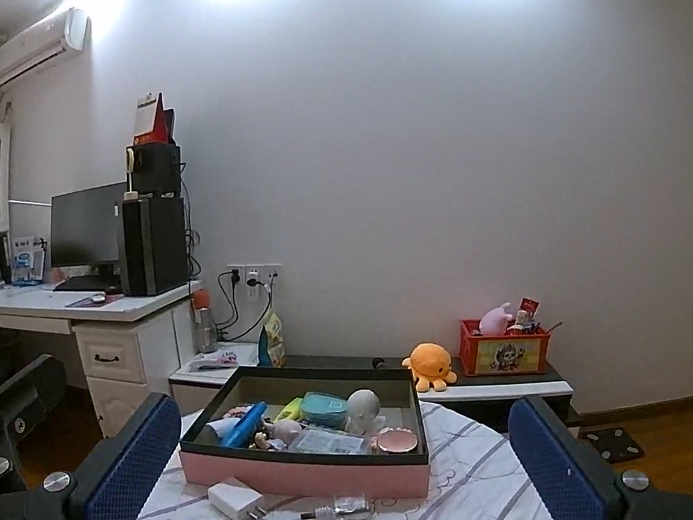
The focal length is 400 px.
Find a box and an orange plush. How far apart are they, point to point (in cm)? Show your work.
Box: at (273, 472), depth ≈ 38.6 cm
Orange plush: at (429, 362), depth ≈ 129.9 cm
Gap in the image plane ≈ 37.7 cm
Depth gap = 129.9 - 38.6 = 91.3 cm
Total distance = √(gap in the image plane² + depth gap²) = √(37.7² + 91.3²) = 98.8 cm
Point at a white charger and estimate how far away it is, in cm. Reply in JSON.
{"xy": [238, 501], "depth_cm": 35.0}
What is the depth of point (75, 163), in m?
1.643
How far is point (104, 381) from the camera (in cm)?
119.7
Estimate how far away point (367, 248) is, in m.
1.549
